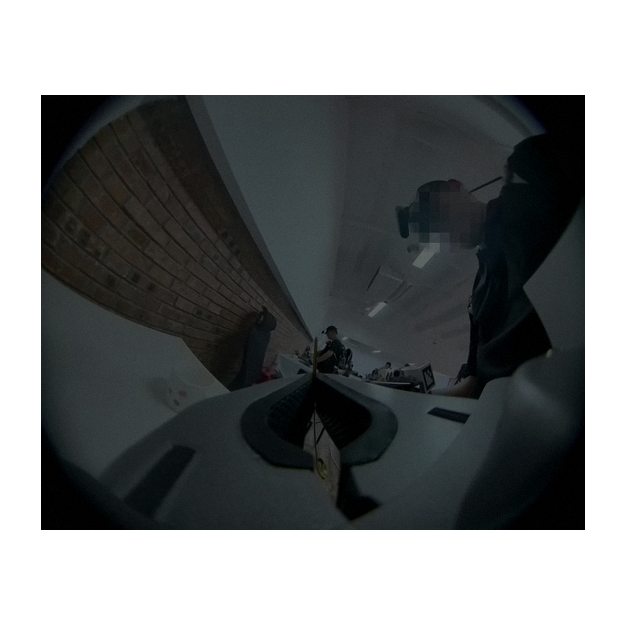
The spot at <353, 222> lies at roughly 187 cm from the camera.
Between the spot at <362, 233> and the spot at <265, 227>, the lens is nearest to the spot at <265, 227>.
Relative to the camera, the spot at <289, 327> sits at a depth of 205 cm.
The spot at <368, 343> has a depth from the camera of 450 cm.
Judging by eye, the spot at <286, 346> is 225 cm from the camera.
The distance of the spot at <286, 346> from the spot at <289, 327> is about 45 cm.
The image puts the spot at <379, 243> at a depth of 203 cm.
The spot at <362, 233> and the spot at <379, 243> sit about 36 cm from each other.
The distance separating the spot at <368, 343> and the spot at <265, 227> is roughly 485 cm.
